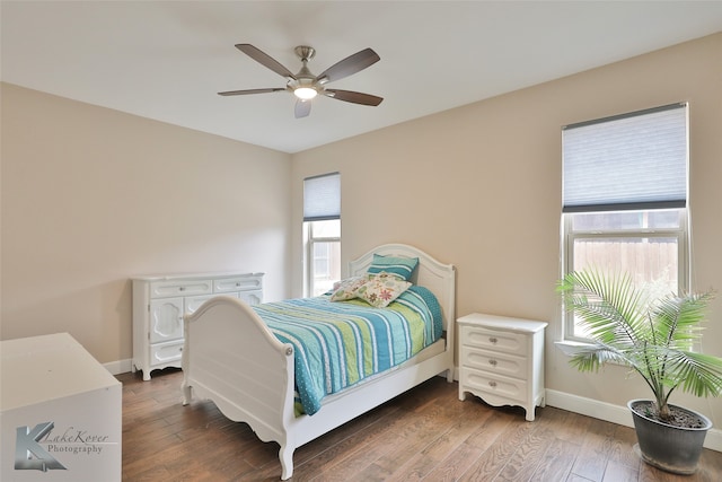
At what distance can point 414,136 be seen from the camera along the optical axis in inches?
143

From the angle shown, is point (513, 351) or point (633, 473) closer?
point (633, 473)

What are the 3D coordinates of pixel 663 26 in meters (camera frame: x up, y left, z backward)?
(1.28, -1.82, -2.09)

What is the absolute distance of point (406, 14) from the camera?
1984 mm

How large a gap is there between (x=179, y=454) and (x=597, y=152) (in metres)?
3.45

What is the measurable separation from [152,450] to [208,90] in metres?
2.67

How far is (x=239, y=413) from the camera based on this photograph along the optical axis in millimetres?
2201

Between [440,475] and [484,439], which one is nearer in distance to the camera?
[440,475]

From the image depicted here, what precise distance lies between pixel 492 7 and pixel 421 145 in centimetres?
169

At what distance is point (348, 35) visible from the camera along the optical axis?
86.1 inches

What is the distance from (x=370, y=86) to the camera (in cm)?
285

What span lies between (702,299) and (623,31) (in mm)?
1667

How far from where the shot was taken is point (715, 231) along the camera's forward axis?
2154mm

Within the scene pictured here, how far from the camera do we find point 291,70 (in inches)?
103

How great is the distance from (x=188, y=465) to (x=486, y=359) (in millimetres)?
2126

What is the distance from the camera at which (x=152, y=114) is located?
137 inches

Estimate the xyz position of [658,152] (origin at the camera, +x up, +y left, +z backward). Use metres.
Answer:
(0.59, -1.98, -2.33)

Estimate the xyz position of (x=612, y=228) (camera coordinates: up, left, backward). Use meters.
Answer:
(0.09, -1.86, -2.59)

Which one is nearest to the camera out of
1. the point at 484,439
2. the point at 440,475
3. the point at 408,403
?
the point at 440,475

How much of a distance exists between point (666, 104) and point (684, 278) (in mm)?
1148

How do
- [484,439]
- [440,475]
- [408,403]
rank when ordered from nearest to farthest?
[440,475] → [484,439] → [408,403]

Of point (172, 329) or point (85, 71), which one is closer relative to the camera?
point (85, 71)

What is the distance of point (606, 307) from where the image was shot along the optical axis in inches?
88.0
